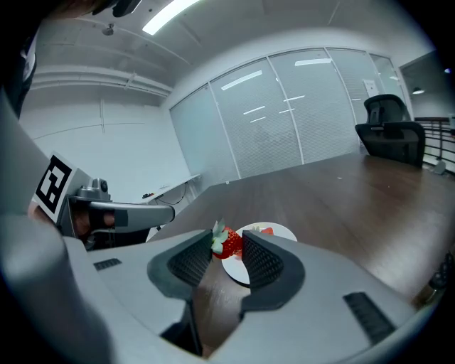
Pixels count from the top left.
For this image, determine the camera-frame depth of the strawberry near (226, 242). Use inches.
3.9
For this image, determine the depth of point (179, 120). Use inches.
79.9
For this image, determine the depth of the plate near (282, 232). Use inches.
8.0
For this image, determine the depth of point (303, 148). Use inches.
54.7
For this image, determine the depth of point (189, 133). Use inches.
80.4
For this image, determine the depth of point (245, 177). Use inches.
75.1
